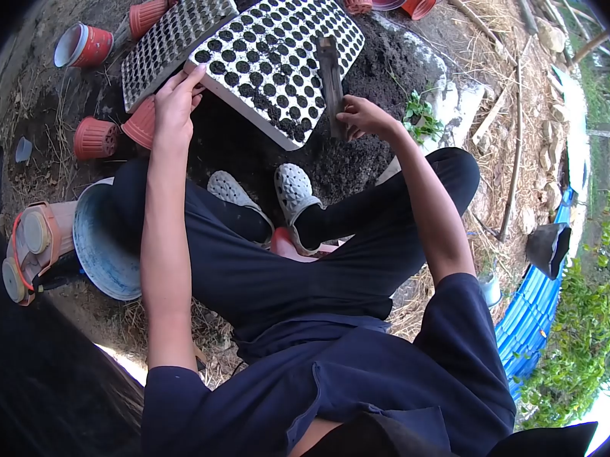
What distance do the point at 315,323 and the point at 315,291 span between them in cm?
6.3

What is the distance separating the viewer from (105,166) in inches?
24.39

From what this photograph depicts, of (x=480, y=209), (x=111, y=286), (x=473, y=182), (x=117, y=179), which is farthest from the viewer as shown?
(x=480, y=209)

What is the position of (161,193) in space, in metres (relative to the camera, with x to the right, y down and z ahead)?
(-0.188, -0.047, 0.266)

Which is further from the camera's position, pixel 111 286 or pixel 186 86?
pixel 111 286

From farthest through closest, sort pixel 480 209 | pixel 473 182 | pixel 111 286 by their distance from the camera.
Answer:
1. pixel 480 209
2. pixel 111 286
3. pixel 473 182

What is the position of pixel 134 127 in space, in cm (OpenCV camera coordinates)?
(-52.0, -31.1, 52.6)

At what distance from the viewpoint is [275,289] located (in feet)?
1.372

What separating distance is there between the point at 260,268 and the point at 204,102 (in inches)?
23.04

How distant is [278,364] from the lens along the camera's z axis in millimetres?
283

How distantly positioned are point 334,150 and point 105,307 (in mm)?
1148

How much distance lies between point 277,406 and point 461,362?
0.216 meters

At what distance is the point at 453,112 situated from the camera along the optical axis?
0.736 meters

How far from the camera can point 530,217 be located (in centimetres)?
91.6

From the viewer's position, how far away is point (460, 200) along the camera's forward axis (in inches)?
15.83

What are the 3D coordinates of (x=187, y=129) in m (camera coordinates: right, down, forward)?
(-0.165, -0.140, 0.281)

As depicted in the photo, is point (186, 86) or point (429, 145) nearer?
point (186, 86)

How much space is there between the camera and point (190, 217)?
1.170 ft

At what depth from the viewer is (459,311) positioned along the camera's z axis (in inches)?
9.40

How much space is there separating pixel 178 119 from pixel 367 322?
1.566ft

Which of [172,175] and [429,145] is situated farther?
[429,145]

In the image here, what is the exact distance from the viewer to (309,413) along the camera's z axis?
18.0 centimetres

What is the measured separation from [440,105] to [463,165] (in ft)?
1.639
